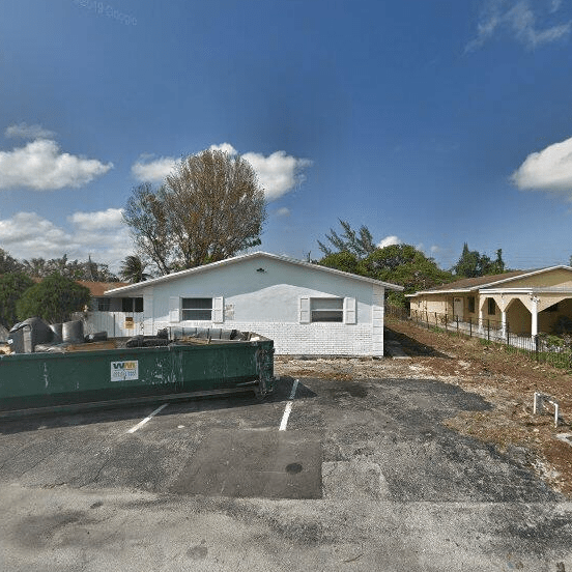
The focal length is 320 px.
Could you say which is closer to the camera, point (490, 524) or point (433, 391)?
point (490, 524)

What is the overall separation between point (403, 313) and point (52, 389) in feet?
104

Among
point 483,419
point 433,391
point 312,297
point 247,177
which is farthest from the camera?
point 247,177

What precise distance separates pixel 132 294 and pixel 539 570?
46.8ft

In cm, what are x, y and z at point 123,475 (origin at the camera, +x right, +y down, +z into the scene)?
(-213, 252, 427)

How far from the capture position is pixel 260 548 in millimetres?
2899

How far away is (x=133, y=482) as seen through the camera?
4094mm

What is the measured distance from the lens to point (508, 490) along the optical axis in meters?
3.63

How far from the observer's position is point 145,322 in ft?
41.8

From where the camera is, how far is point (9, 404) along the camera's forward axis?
6.05 metres

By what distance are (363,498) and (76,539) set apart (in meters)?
2.97

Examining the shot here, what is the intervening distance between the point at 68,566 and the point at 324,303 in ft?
34.3

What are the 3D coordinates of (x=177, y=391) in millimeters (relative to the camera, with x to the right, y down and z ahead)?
(-2277, 2252, 6858)

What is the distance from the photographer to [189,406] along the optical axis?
6.76 metres

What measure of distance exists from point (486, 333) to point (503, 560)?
60.2 feet

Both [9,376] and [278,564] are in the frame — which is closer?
[278,564]

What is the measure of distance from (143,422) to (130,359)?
1.25m

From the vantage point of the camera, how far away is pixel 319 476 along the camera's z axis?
4.09m

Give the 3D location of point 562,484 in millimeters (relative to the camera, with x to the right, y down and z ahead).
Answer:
(3444, 2475, 3708)

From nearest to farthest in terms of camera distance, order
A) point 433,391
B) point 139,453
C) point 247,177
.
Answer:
point 139,453, point 433,391, point 247,177

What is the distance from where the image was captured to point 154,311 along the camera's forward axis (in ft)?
42.0

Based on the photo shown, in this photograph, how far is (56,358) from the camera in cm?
610

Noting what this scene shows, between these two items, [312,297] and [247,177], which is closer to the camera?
[312,297]
